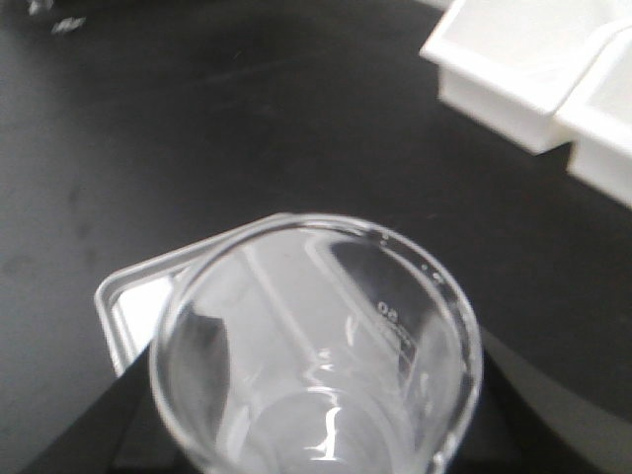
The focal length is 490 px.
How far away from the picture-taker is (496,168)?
46.2 centimetres

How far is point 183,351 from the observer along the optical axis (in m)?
0.10

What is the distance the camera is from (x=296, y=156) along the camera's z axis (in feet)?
1.59

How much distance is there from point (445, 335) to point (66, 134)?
519 millimetres

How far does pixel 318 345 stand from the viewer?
0.12 metres

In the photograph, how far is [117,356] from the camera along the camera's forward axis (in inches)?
11.95

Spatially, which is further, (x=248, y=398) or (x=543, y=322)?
(x=543, y=322)

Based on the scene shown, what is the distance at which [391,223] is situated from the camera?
40.2cm

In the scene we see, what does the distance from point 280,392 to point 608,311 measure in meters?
0.30

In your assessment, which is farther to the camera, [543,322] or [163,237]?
[163,237]

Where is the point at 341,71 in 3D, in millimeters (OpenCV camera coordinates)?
(32, -194, 634)

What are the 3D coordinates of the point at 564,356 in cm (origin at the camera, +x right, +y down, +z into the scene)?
(15.4, 8.4, 30.6)

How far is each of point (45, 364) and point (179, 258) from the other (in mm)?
108

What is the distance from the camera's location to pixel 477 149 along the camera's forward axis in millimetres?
487

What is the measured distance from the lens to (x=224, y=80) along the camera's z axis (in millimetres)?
622

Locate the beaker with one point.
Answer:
(316, 337)

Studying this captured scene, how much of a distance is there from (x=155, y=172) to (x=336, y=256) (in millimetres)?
391

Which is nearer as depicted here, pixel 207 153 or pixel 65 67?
pixel 207 153
